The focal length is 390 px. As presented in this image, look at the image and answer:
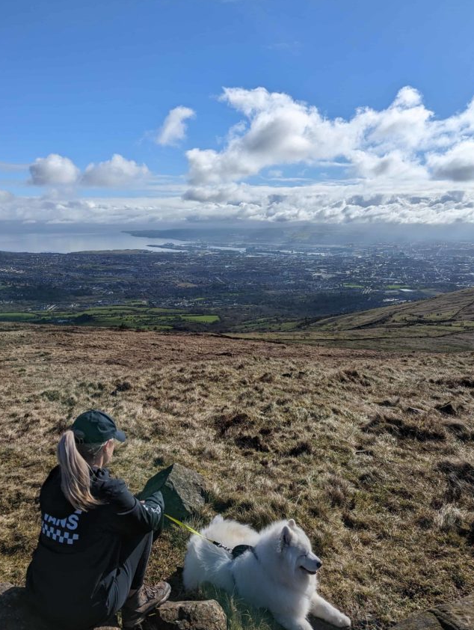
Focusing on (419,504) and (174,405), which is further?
(174,405)

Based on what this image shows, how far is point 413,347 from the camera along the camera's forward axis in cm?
3725

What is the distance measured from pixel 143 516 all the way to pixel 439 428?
10.0 m

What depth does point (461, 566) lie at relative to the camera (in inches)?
228

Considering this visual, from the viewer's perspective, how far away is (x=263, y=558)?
502cm

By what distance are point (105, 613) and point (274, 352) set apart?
84.3ft

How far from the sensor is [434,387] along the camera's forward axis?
1679 cm

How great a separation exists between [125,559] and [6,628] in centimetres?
112

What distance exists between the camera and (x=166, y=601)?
4823mm

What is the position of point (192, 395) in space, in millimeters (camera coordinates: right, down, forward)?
(-1731, 3193, 15393)

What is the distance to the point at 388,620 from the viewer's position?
16.2ft

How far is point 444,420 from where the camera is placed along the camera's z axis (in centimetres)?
1180

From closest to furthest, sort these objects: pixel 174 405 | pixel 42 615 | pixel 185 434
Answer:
pixel 42 615 < pixel 185 434 < pixel 174 405

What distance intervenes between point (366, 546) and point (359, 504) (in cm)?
128

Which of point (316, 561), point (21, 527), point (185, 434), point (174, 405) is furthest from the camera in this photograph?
point (174, 405)

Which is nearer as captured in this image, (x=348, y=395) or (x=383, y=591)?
(x=383, y=591)

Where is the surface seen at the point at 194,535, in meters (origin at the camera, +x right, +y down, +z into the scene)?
(-0.64, 3.30, 5.90)

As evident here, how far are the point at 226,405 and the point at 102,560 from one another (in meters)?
10.5

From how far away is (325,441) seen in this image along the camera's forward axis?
10.8 m

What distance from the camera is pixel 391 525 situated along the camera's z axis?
22.5ft

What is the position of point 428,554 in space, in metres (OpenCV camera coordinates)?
(2.98, 3.74, 6.08)

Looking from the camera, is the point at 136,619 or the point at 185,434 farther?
the point at 185,434

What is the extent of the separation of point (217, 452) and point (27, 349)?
77.6 ft
